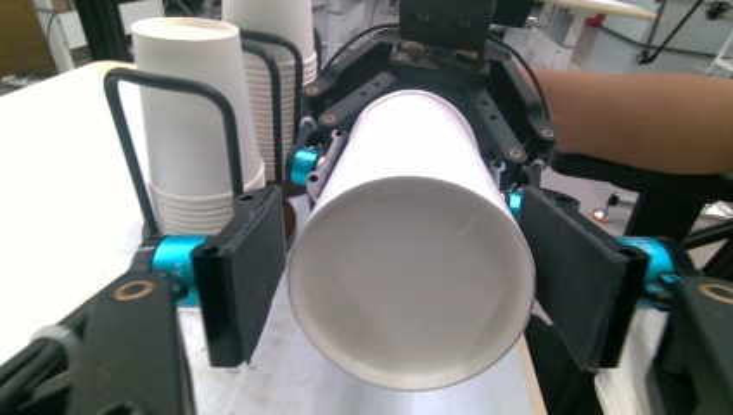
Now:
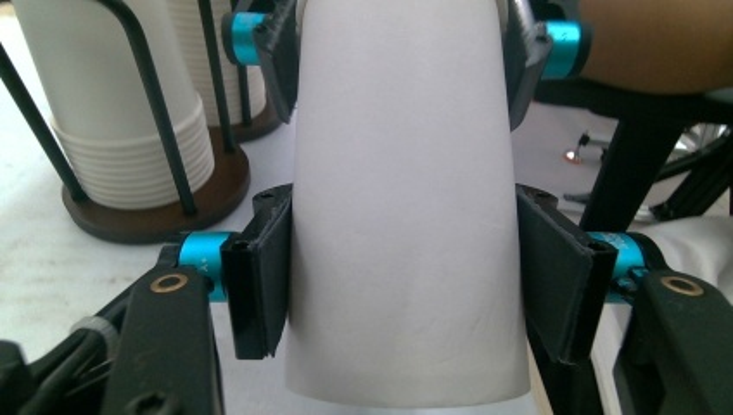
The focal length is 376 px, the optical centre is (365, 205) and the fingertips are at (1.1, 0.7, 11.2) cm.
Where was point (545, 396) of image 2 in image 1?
out of view
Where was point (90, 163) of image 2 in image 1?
[171, 212]
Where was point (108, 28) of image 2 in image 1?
[209, 114]
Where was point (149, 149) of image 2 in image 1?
[222, 203]
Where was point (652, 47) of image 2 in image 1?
[665, 135]
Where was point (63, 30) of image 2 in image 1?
[174, 114]
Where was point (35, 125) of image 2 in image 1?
[135, 179]
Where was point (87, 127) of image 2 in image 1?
[176, 184]
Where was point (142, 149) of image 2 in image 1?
[217, 203]
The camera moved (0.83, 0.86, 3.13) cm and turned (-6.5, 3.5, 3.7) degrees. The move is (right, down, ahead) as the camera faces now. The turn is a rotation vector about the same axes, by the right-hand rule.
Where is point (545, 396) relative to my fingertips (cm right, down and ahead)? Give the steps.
In image 1: out of view, so can't triangulate
Depth ≈ 17.0 cm
Right of the camera ≈ 8.3 cm
Down from the camera ≈ 8.7 cm
Offset = (right, down, depth) - fingertips = (8.3, 8.7, 17.0) - (1.1, 0.7, 11.2) = (7.2, 8.0, 5.8) cm
If I closed now, would that point be between the fingertips? no
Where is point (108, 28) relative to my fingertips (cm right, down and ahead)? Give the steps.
In image 1: (209, 114)
Lens distortion: small
Corrected for the turn = (209, 114) rotated by (6.5, -3.5, -3.7) degrees = (168, 76)
Disparity in x = 168 - 108 = 60 px
Pixels from centre = 168 - 365 = -197 px
Depth = (focal length · move right - pixels from centre · move ahead) / disparity = (376 · 0.83 - (-197) · 3.13) / 60 = (312.08 - (-616.61)) / 60 = 928.69 / 60 = 15.5 cm
Right of the camera = (x - centre x) · depth / focal length = (108 - 365) · 15.5 / 376 = -10.6 cm
Down from the camera = (y - centre y) · depth / focal length = (28 - 205) · 15.5 / 376 = -7.3 cm
Offset = (right, down, depth) - fingertips = (-10.6, -7.3, 15.5) - (1.1, 0.7, 11.2) = (-11.7, -8.0, 4.3) cm
If I closed now, would that point be between the fingertips? no
